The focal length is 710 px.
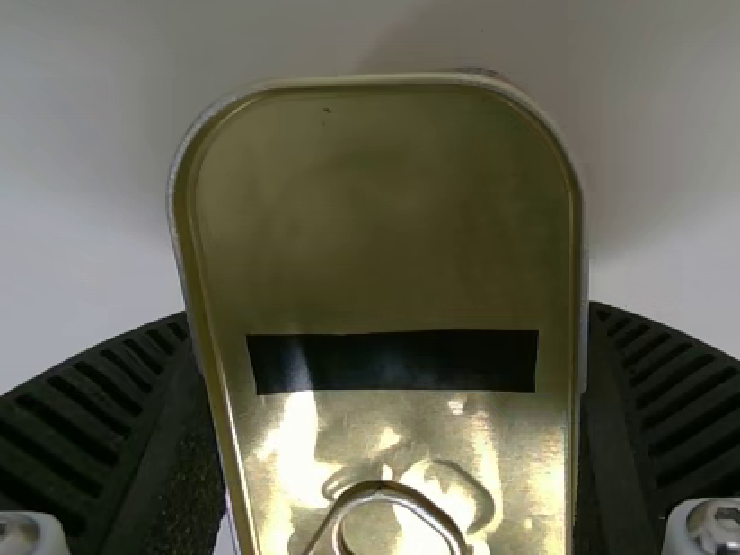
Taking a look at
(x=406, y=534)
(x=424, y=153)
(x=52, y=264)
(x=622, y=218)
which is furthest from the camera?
(x=52, y=264)

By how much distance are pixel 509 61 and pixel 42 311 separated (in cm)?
11.9

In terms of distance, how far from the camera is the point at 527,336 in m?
0.10

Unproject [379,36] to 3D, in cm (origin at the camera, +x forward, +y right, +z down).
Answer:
(13.9, 0.2, -4.7)

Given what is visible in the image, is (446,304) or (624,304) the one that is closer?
(446,304)

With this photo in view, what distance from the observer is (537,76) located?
0.450 ft

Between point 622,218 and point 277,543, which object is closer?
point 277,543

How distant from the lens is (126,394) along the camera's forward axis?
97 mm

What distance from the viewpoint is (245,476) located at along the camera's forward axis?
0.357 ft

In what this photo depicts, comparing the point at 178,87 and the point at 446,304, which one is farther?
the point at 178,87

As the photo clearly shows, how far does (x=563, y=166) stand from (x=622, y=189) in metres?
0.06

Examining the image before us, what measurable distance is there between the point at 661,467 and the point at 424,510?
0.139 ft

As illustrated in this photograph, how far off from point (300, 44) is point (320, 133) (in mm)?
59

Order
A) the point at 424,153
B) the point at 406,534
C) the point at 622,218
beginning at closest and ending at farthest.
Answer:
the point at 424,153
the point at 406,534
the point at 622,218

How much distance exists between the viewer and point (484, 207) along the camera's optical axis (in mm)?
90

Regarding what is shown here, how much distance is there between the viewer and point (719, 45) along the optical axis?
0.427 feet

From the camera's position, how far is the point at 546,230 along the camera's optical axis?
0.09 meters

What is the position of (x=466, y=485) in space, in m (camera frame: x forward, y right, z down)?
(0.104, 0.014, 0.031)

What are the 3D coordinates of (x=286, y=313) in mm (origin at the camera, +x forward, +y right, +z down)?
(99, -11, 5)

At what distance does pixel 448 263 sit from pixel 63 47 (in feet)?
0.33

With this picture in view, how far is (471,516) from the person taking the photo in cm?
10.8

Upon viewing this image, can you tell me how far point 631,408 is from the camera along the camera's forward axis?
8.6 cm
